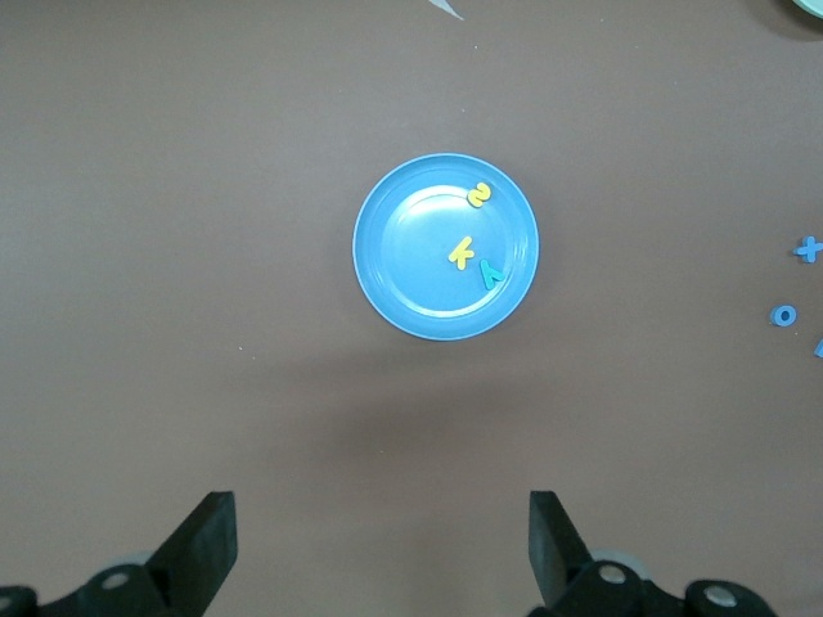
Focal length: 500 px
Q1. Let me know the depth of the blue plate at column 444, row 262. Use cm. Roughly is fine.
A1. About 55 cm

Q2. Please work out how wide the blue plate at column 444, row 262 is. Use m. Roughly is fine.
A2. About 0.20 m

